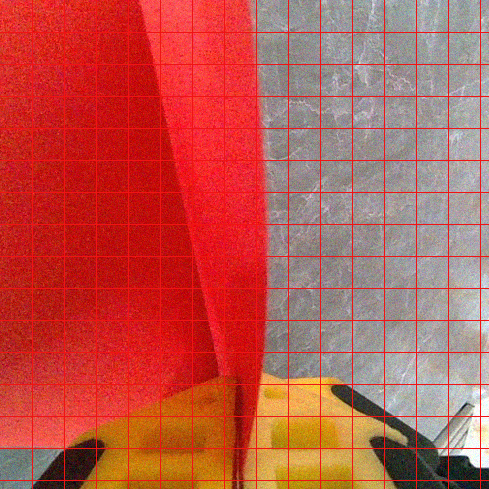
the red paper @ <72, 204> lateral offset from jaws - left by 4.2 cm
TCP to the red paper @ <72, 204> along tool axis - 2.0 cm
